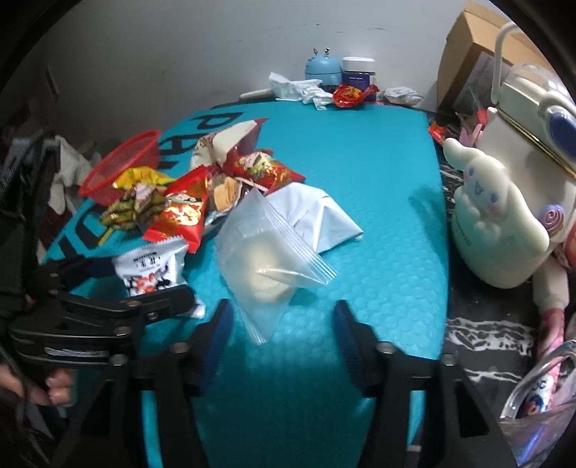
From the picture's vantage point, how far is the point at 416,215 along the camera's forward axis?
160 millimetres

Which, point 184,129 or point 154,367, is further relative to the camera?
point 184,129

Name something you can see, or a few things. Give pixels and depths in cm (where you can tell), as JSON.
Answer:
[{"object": "small blue antlered gadget", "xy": [323, 69], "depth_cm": 34.2}, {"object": "clear zip bag", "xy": [266, 259]}, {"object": "teal bubble-textured mat", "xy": [359, 172], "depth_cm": 21.0}, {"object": "white lid", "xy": [359, 63], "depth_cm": 30.8}]

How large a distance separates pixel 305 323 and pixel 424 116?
1.289ft

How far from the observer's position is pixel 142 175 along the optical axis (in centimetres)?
22.2

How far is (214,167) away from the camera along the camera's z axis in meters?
0.238

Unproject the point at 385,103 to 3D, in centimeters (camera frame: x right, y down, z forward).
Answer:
(20.1, -28.3, 34.0)

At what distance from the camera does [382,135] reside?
10.05 inches

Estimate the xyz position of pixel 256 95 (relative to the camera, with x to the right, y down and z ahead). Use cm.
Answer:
(-6.8, -37.3, 45.4)

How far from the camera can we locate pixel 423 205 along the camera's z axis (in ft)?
0.541

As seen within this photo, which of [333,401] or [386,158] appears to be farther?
[386,158]

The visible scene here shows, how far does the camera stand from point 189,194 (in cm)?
17.1

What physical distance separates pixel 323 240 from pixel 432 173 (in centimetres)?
15.4

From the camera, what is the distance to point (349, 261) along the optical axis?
15.1cm

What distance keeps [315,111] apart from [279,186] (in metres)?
0.245

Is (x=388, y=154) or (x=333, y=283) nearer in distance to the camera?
(x=333, y=283)

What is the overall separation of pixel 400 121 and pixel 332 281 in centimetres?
30.1

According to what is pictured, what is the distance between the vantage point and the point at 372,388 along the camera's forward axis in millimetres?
60
